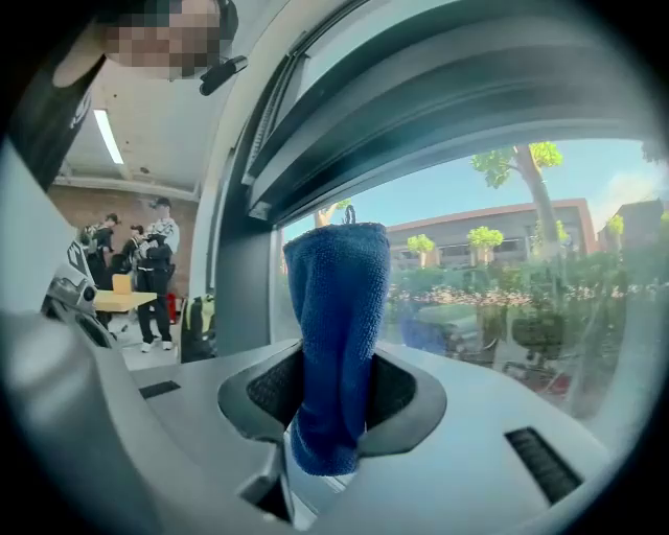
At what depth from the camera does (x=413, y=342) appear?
173 mm

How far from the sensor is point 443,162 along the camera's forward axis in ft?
0.454

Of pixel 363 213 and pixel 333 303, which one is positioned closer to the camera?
pixel 333 303

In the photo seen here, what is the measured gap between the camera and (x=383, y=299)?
0.075 meters

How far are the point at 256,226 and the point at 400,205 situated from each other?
1.016 ft

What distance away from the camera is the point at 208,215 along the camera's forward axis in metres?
2.233

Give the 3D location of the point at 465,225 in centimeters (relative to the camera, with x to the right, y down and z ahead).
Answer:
(13.7, -4.1, 13.5)

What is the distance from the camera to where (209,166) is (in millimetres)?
1946

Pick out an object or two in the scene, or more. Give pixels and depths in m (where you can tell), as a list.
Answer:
- cloth (337, 325): 0.077 m
- glass (512, 283)

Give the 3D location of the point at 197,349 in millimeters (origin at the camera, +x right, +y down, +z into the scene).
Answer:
(-652, 404, 549)

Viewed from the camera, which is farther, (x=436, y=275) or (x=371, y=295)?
(x=436, y=275)

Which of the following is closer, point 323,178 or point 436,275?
point 436,275

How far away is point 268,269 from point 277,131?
0.926 ft

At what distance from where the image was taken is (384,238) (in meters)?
0.084

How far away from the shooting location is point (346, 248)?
0.081 meters

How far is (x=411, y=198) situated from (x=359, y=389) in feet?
0.649

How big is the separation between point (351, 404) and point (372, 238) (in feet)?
0.310

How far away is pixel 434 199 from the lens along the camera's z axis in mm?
156
